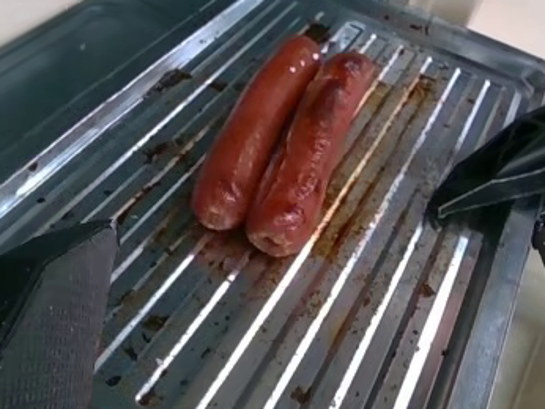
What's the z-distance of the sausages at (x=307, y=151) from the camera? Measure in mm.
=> 196
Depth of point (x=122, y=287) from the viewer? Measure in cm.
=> 17.8
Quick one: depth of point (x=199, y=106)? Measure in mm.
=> 231
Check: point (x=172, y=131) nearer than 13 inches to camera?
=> yep
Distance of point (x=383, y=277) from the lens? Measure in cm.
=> 19.0
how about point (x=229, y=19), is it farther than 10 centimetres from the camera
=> yep
